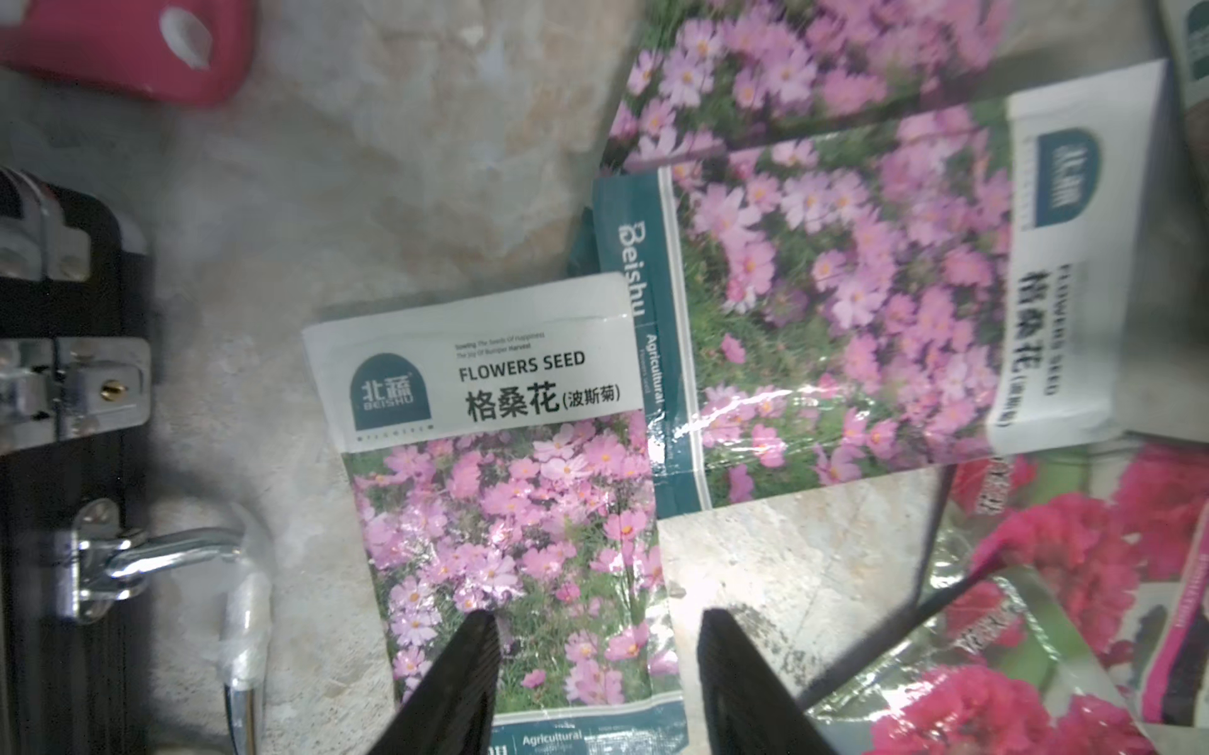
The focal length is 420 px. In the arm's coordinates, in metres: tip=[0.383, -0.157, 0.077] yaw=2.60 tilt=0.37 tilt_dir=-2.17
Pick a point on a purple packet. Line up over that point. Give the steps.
Purple packet: at (510, 523)
Where the gripper would land: (593, 514)
Gap right in the picture ≈ -0.030 m
Gap up in the picture ≈ -0.003 m
Picture right, in the arm's axes = (cos(yaw), sin(yaw)) = (cos(2.60), sin(2.60)) = (-0.857, 0.516)
Picture up, in the arm's axes = (-sin(yaw), cos(yaw)) = (-0.516, -0.857)
Move = gap right × picture right + gap up × picture up = -0.030 × (-0.857, 0.516) + (-0.003) × (-0.516, -0.857) = (0.027, -0.013) m
Goal = tip + move = (0.383, -0.157) + (0.027, -0.013) = (0.410, -0.170) m
Distance to move = √(0.027² + (-0.013)²) = 0.030 m
Lined up to begin with (within 0.02 m)? 0.030 ≥ 0.02, so no
